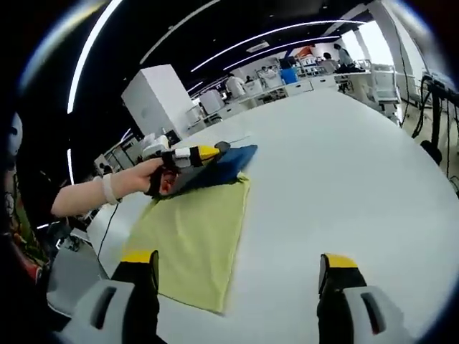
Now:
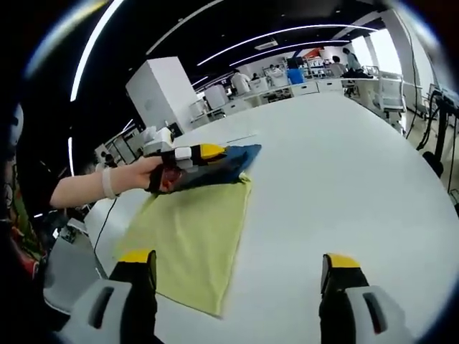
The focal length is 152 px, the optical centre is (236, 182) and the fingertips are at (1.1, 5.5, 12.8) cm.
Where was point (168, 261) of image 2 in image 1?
[170, 262]
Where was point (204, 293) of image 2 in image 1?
[206, 291]
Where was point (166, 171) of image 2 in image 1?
[164, 175]
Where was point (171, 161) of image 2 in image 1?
[171, 162]
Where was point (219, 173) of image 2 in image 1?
[218, 174]
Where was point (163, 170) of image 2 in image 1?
[162, 174]
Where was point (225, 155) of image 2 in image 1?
[223, 155]
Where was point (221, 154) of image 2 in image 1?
[219, 154]
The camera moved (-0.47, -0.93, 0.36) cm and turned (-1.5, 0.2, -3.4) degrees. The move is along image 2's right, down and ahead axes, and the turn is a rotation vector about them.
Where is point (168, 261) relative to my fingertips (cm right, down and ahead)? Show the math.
In image 1: (170, 262)
Lens distortion: too large to triangulate
Depth by eye ≈ 20.2 cm
Right of the camera ≈ -11.0 cm
Down from the camera ≈ 12.6 cm
Offset = (right, down, depth) − fingertips = (-11.0, 12.6, 20.2) − (1.1, 5.5, 12.8) = (-12.1, 7.1, 7.4) cm
Is that point where the fingertips would close? no
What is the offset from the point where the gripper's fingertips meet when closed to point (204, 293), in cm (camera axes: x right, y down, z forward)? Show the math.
In image 1: (206, 291)
Lens distortion: too large to triangulate
Depth by eye ≈ 14.1 cm
Right of the camera ≈ -3.8 cm
Down from the camera ≈ 13.1 cm
Offset = (right, down, depth) − fingertips = (-3.8, 13.1, 14.1) − (1.1, 5.5, 12.8) = (-4.9, 7.6, 1.3) cm
Is that point where the fingertips would close? no
